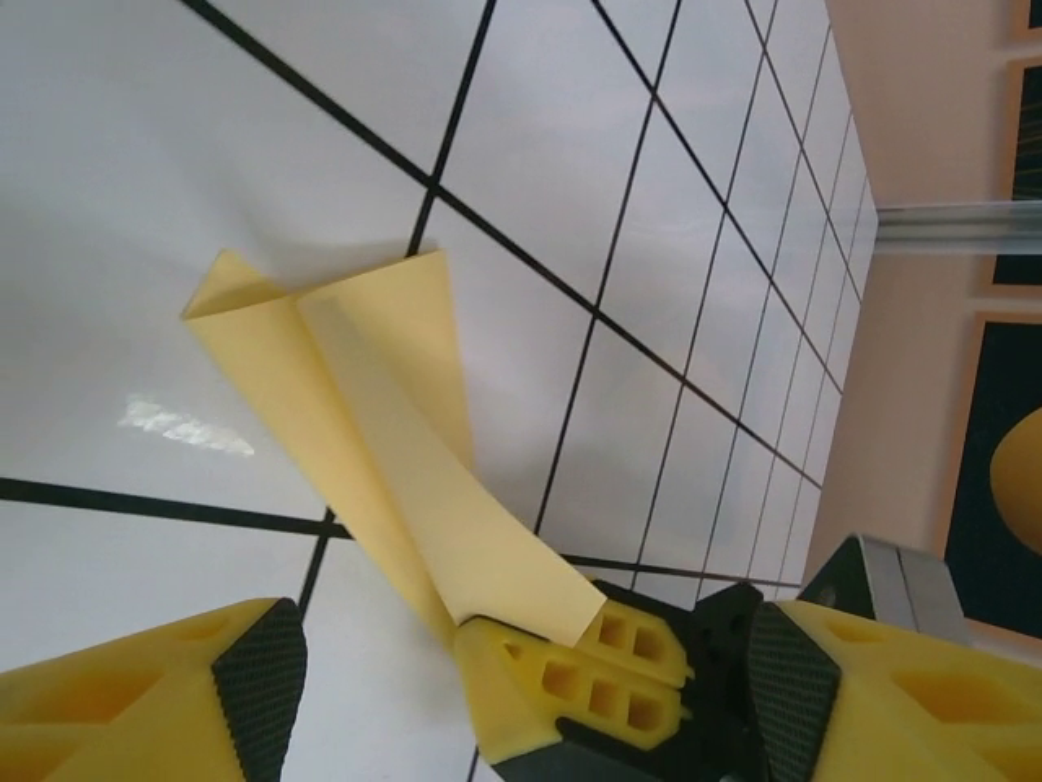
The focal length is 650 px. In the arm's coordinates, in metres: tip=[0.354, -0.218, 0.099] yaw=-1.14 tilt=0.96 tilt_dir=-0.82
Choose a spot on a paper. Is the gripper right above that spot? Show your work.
Paper: at (363, 403)
Where the gripper would land: (212, 500)
Offset right in the picture ≈ 0.037 m
Offset up in the picture ≈ 0.017 m
Picture right, in the arm's axes = (cos(yaw), sin(yaw)) = (cos(-1.14), sin(-1.14)) = (0.418, -0.909)
Picture up, in the arm's axes = (-sin(yaw), cos(yaw)) = (0.909, 0.418)
Move = offset right * picture right + offset up * picture up = 0.037 * (0.418, -0.909) + 0.017 * (0.909, 0.418) = (0.031, -0.027) m
New position = tip + move = (0.354, -0.218) + (0.031, -0.027) = (0.385, -0.245) m
Distance to move = sqrt(0.031^2 + (-0.027)^2) = 0.041 m
Lined up (within 0.02 m)? 0.041 >= 0.02, so no
